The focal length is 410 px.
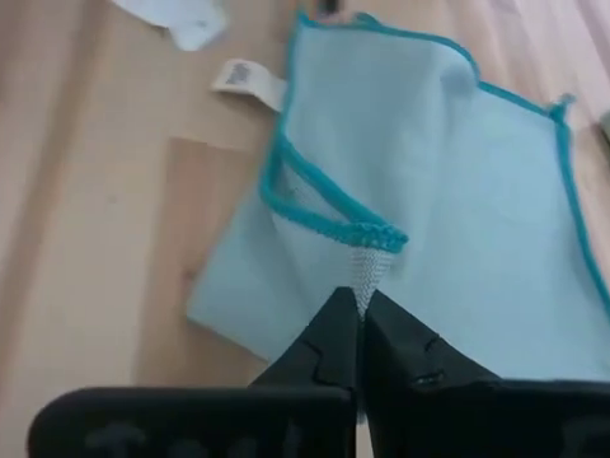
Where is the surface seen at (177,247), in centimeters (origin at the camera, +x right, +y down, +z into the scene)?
(-4.8, 0.7, 15.6)

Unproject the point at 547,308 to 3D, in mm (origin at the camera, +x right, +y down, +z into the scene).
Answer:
(129, 42, 216)

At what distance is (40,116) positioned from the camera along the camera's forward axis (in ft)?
0.515

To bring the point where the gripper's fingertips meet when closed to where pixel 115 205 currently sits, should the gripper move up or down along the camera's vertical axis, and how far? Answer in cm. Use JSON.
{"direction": "up", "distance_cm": 2.8}

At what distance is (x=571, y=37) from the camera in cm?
36.0

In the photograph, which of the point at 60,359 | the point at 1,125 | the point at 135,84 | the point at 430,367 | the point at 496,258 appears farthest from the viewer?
the point at 496,258

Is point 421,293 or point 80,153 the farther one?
point 421,293

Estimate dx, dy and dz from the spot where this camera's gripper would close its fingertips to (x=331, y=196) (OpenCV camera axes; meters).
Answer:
(-0.001, -0.033, 0.061)

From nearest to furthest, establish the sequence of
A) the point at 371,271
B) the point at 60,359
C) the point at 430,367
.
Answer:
the point at 430,367 < the point at 371,271 < the point at 60,359

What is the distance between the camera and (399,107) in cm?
21.1

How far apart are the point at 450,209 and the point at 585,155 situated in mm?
150

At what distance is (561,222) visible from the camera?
0.250m

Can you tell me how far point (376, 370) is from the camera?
0.079 meters

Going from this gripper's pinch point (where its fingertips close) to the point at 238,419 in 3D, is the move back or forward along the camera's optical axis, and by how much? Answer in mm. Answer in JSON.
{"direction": "back", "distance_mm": 74}

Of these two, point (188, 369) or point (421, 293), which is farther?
point (421, 293)

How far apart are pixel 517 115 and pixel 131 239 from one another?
0.837 feet

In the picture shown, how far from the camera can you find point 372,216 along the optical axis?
16.8cm

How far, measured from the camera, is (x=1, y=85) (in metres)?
0.156

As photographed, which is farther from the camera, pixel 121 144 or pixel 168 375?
pixel 121 144

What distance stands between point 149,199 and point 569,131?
28.7 centimetres

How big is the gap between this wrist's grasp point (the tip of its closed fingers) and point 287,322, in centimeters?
5.3

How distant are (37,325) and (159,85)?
0.108m

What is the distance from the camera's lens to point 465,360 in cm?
6.7

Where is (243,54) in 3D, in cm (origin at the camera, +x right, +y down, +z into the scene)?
(-3.1, -8.8, 20.8)

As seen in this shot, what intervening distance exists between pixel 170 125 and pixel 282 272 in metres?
0.079

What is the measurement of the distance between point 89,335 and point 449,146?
0.200 metres

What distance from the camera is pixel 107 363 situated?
0.133 m
